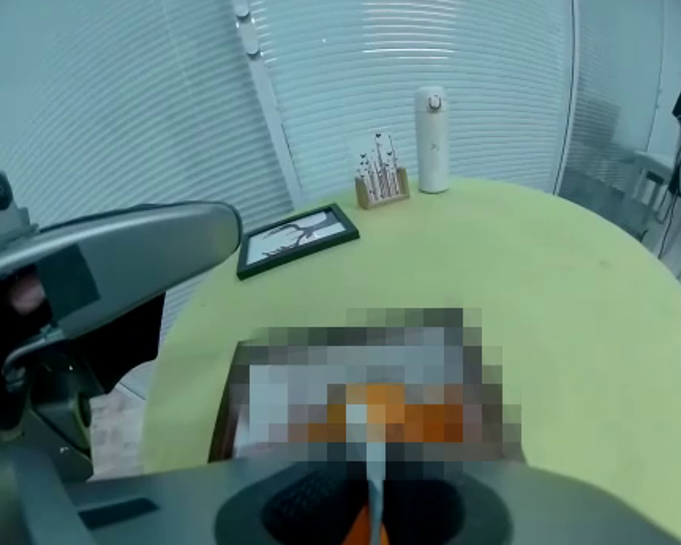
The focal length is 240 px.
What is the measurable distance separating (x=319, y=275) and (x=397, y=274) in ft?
0.343

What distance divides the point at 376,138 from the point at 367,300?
335 mm

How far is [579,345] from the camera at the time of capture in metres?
0.148

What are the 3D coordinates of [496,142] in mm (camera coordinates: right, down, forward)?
(497, -452, 666)

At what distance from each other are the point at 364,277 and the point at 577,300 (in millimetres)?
252

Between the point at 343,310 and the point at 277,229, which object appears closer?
the point at 343,310

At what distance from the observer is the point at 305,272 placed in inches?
13.46

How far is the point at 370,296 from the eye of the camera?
0.269 meters

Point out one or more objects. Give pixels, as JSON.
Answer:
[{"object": "box", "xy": [337, 413]}, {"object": "thin white tissue", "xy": [373, 460]}]

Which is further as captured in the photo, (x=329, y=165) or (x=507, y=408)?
(x=329, y=165)

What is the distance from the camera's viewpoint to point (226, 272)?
1.331 feet

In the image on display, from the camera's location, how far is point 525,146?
68.0 centimetres

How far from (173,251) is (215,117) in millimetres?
612

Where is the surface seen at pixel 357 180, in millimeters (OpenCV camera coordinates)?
(31, -177, 457)

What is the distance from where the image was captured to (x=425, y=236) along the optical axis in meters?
0.346

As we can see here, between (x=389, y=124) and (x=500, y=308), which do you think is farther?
(x=389, y=124)

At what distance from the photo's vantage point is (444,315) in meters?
0.220

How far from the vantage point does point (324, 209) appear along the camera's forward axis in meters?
0.481
